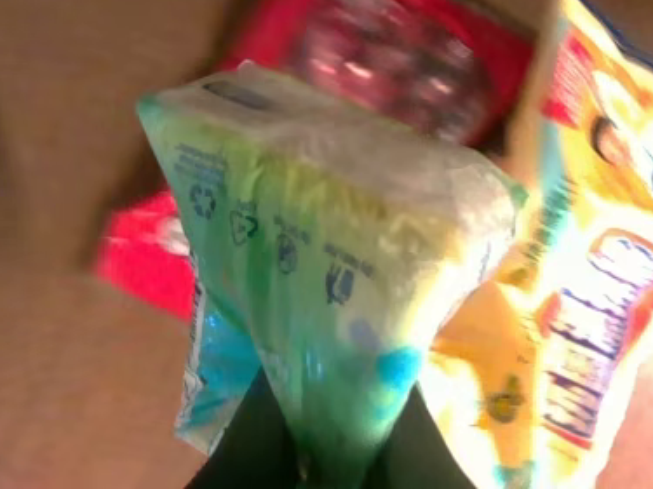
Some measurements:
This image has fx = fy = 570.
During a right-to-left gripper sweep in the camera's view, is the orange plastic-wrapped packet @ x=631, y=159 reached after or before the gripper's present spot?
before
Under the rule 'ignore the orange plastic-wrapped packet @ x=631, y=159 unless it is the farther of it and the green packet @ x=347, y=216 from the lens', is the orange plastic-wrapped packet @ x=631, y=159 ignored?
no
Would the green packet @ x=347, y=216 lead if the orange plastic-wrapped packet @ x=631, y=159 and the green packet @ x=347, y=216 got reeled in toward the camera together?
yes
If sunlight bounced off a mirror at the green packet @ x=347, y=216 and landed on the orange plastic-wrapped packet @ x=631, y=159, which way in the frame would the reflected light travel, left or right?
right
